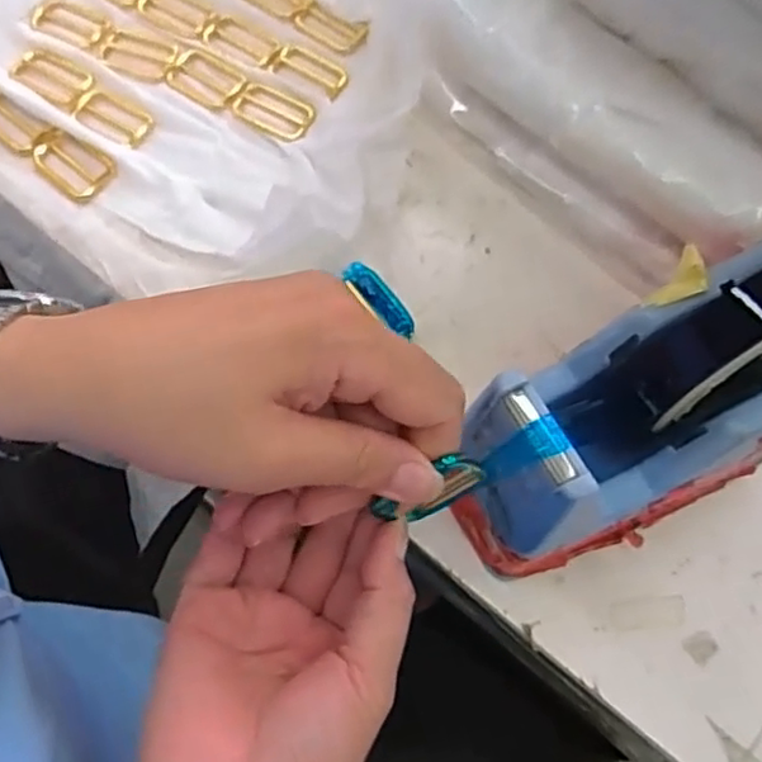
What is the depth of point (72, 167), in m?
0.426
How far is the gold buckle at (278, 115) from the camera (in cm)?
44.3
